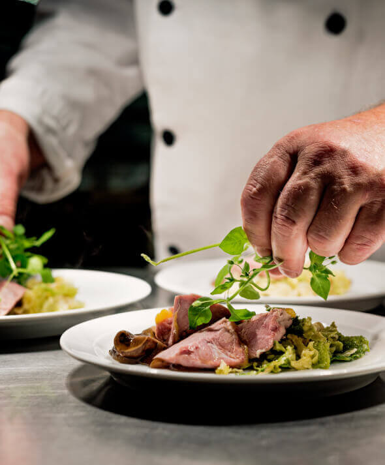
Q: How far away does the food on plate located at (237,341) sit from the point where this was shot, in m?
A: 0.649 meters
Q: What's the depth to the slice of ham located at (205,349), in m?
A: 0.626 meters
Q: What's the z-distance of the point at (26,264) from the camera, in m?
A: 0.893 meters
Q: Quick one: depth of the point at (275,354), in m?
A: 0.643 meters
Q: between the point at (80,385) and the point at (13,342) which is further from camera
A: the point at (13,342)
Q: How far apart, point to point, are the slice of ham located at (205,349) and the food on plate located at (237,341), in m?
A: 0.033 meters
